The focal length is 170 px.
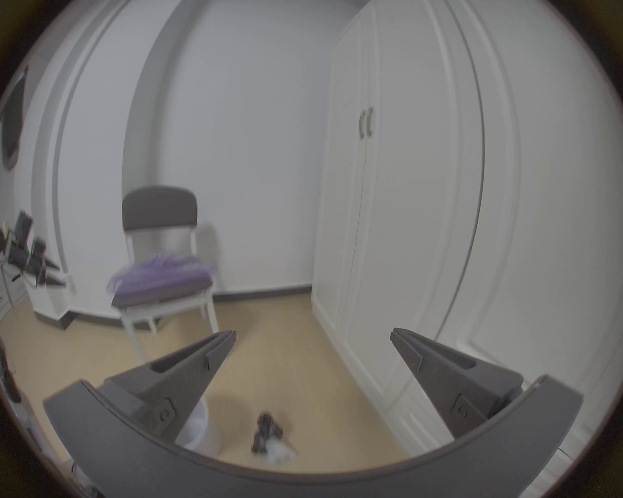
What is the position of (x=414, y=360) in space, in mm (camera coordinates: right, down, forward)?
(52, 56, 67)

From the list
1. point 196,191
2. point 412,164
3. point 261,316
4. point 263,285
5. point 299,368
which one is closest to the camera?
point 412,164

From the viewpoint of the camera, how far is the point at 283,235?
1151 mm

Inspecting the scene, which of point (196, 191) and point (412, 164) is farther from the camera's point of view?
point (196, 191)

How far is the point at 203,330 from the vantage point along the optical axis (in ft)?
2.741

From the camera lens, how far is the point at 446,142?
27.0 centimetres

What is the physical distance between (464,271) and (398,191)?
273mm

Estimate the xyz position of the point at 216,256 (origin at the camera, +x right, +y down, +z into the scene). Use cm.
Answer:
(-62.9, 4.6, 102.2)

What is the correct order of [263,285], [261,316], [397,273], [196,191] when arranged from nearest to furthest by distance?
1. [397,273]
2. [196,191]
3. [261,316]
4. [263,285]

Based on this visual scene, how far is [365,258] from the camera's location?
585 millimetres

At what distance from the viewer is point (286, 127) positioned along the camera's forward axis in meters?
0.942

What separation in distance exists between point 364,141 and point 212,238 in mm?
998

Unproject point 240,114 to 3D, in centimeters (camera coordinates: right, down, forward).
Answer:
(-43.8, -83.4, 81.6)

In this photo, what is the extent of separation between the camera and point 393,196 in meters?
0.449

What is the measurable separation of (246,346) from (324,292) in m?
0.524

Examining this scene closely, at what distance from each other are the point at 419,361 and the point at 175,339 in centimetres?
114.0

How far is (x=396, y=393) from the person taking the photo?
1.327 ft

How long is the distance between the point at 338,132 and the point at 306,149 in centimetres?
38.1

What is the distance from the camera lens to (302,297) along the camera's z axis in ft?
4.374

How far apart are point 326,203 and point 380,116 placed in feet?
1.620

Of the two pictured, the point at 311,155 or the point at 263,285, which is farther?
the point at 263,285

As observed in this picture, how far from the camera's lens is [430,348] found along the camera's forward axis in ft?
0.206
